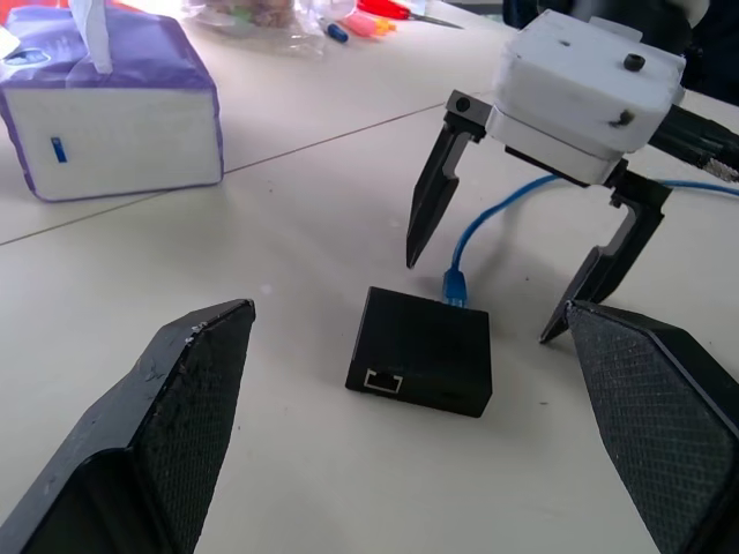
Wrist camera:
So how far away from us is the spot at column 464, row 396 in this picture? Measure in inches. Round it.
7 in
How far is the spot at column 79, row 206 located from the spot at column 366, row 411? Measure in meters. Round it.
0.19 m
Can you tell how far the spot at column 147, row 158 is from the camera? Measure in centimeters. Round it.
25 cm
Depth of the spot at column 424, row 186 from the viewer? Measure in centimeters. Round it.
22 cm
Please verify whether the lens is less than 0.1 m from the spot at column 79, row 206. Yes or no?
no
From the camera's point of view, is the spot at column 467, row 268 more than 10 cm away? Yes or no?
yes
